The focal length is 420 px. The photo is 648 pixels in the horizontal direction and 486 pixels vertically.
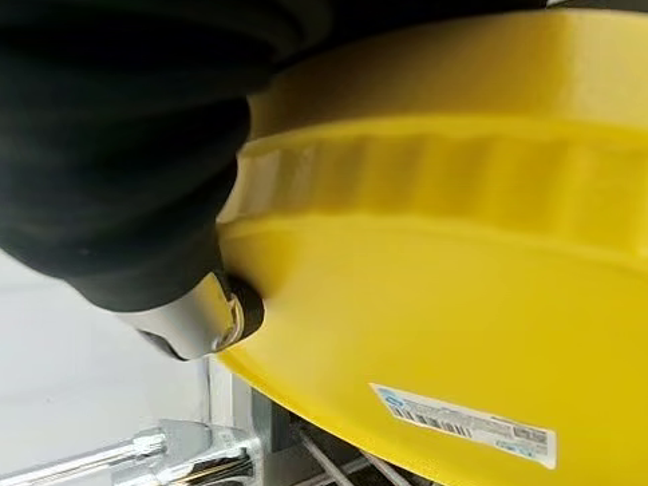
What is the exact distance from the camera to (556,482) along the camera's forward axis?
14.7 centimetres

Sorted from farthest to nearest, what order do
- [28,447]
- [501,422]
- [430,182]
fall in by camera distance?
[28,447] > [501,422] > [430,182]

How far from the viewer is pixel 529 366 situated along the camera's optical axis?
10.0cm

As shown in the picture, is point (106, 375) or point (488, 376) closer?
point (488, 376)

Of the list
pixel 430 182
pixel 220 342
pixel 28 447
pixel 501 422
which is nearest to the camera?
pixel 430 182

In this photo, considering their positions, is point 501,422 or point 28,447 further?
point 28,447

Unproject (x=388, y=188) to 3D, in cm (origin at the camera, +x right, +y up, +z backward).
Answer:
(1.0, 0.8, -6.4)

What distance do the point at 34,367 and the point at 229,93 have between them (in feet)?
1.329

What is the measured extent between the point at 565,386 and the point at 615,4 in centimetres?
12.2

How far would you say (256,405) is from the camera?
0.348 meters

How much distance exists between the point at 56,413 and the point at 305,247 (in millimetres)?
397

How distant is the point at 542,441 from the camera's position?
0.128 m

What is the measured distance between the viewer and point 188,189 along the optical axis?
6.2 cm

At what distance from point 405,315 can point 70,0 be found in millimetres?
91

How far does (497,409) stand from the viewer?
12.4cm

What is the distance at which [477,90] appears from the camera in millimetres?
57

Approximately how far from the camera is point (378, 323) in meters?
0.116

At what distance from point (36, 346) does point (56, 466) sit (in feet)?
0.411

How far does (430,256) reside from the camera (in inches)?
3.31

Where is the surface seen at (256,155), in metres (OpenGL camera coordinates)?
(-0.013, 0.017, -0.082)

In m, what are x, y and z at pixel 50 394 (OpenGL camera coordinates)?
(-0.239, -0.132, -0.375)

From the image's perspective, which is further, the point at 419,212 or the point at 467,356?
the point at 467,356
